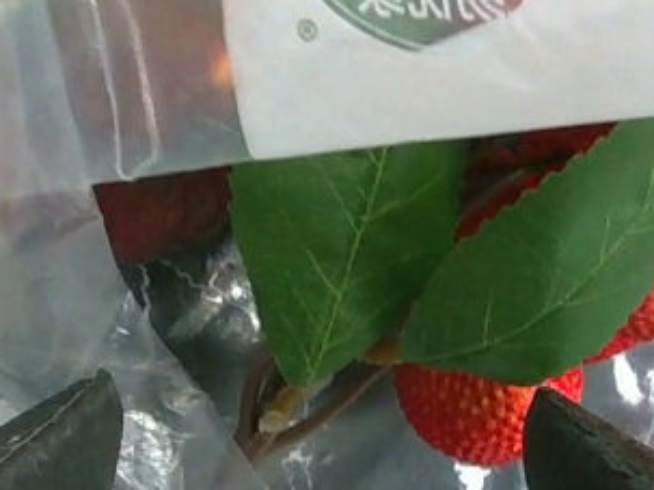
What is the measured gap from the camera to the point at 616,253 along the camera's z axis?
0.130 meters

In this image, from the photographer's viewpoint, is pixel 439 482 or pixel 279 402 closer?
pixel 279 402

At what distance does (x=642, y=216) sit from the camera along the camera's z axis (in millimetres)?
129

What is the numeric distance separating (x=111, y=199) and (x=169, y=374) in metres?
0.038

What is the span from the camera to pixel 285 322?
0.469ft

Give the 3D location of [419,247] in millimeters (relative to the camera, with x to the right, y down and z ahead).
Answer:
(15, 0, 141)

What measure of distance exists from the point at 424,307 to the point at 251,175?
36mm

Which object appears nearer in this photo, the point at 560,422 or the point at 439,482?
the point at 560,422

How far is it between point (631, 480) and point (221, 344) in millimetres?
105

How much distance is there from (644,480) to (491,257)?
4.8 cm

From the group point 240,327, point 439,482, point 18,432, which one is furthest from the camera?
point 439,482

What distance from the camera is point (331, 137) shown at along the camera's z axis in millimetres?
116

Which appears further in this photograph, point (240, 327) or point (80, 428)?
point (240, 327)

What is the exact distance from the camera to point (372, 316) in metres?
0.143

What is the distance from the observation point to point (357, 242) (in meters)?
0.137

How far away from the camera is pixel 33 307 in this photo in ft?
0.525

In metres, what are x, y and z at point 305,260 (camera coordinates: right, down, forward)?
(-0.004, 0.003, 0.139)

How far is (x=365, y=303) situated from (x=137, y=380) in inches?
2.30

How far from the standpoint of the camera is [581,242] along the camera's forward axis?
0.423 feet

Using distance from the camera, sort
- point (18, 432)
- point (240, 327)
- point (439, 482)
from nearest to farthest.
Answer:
1. point (18, 432)
2. point (240, 327)
3. point (439, 482)

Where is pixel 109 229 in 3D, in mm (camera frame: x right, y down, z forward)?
(-43, -3, 169)

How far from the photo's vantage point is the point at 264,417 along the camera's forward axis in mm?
188
